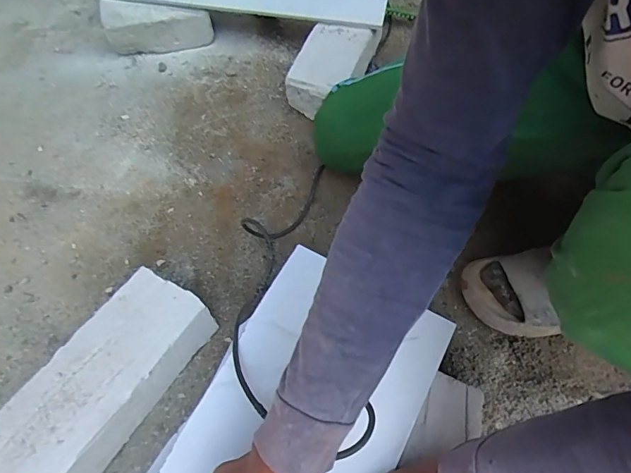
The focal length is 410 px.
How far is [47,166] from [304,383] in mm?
692

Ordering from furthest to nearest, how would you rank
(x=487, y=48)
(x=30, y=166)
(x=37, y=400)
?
(x=30, y=166) → (x=37, y=400) → (x=487, y=48)

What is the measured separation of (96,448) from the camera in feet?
1.507

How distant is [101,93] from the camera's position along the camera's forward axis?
2.773 ft

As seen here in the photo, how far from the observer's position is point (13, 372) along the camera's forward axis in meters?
0.572

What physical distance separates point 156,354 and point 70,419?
0.105 m

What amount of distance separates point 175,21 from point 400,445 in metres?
0.882

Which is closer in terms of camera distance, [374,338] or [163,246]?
[374,338]

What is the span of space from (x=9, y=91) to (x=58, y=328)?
0.541 meters

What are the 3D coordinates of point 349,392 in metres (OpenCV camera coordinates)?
(0.025, 0.112, 0.290)

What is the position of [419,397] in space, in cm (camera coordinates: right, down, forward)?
(11.6, 17.8, 43.9)

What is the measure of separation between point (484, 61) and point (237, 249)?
484 millimetres

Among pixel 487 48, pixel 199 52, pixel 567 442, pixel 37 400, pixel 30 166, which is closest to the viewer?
pixel 487 48

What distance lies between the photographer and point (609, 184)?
7.60 inches

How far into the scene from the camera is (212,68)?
2.899 feet

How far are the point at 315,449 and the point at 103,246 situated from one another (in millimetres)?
515

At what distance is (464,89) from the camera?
22.9cm

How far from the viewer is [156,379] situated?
0.494m

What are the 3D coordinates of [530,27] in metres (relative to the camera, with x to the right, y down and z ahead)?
(0.112, -0.108, 0.206)

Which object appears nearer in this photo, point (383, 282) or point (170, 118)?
point (383, 282)

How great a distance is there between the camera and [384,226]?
28.2cm

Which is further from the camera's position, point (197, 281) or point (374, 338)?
point (197, 281)

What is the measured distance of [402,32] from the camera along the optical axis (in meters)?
0.934
